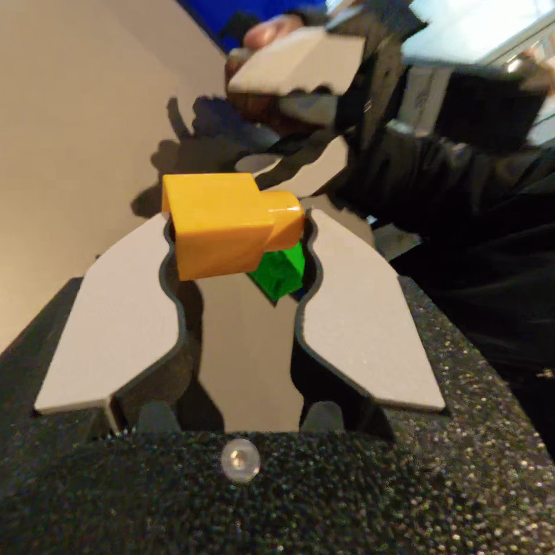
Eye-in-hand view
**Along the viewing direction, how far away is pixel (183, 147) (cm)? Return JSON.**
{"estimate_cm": 21.9}

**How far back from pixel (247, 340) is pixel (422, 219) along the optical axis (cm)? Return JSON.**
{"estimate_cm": 24.5}

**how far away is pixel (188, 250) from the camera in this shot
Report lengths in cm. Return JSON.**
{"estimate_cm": 11.5}

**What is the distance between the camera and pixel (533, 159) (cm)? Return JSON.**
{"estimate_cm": 40.0}

